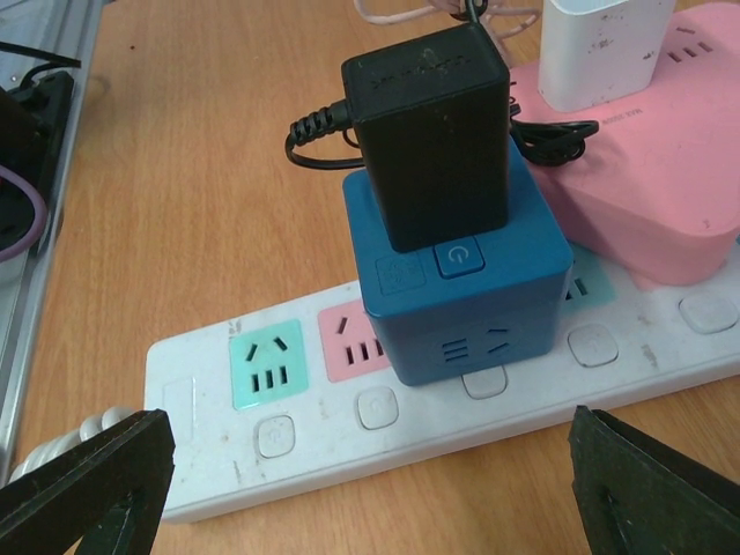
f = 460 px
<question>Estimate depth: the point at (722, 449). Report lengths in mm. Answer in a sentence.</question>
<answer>The scene depth at the point at (722, 449) is 166 millimetres.</answer>
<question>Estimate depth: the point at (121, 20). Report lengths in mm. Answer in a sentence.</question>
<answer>The scene depth at the point at (121, 20) is 468 millimetres.</answer>
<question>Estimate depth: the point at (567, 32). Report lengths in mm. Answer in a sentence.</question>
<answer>The scene depth at the point at (567, 32) is 161 millimetres.</answer>
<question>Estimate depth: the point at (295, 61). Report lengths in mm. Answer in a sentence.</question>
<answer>The scene depth at the point at (295, 61) is 356 millimetres.</answer>
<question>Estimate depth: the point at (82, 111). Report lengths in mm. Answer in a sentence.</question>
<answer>The scene depth at the point at (82, 111) is 395 millimetres.</answer>
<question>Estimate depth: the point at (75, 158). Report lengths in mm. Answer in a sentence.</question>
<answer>The scene depth at the point at (75, 158) is 361 millimetres.</answer>
